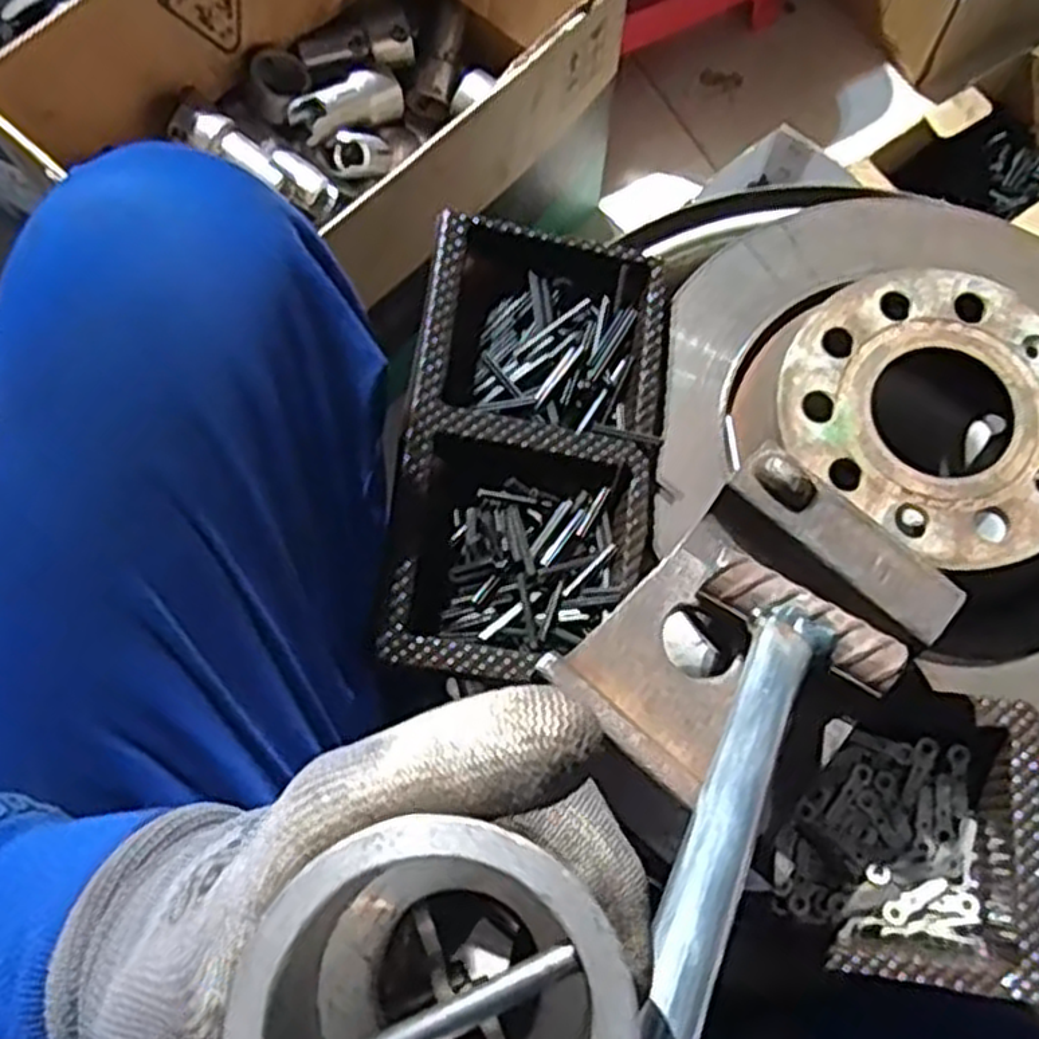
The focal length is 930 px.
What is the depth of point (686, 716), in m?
0.35
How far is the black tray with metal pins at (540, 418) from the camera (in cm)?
43.9
